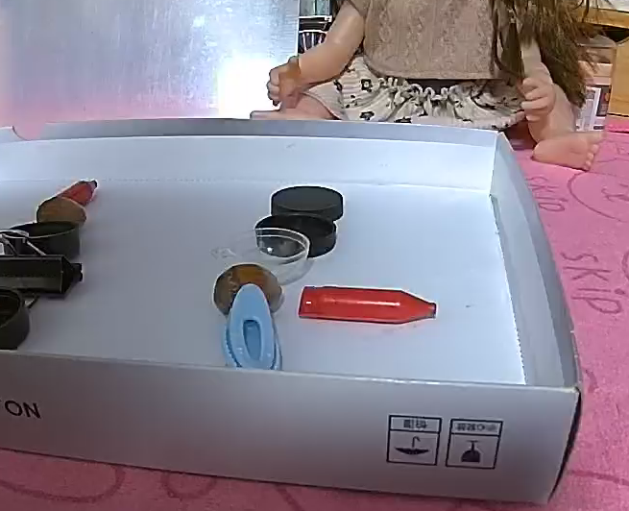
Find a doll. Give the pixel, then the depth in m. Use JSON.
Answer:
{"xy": [444, 15], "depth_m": 0.445}

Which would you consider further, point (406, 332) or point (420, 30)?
point (420, 30)

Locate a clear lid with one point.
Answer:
(282, 248)

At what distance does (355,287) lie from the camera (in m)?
0.269

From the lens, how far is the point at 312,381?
0.513 feet

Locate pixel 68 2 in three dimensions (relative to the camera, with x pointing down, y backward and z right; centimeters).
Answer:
(-19.1, -48.3, -17.8)

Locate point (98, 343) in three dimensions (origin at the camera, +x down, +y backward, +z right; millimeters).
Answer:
(28, -234, -73)

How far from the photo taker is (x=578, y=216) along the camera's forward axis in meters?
0.350

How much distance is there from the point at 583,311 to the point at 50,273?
20.4cm

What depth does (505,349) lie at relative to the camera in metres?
0.227

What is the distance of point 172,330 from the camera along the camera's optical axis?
0.240 metres

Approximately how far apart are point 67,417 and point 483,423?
103 millimetres

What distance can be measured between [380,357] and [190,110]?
308 mm

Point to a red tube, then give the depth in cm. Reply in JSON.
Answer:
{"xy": [367, 305], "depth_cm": 24.3}

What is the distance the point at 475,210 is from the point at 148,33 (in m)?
0.280

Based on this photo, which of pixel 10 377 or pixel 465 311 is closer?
pixel 10 377

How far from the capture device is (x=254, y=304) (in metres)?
0.225

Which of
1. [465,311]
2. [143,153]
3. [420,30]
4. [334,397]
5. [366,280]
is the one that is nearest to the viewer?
[334,397]

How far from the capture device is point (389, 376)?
0.216 meters

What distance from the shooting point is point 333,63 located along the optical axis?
1.553 ft
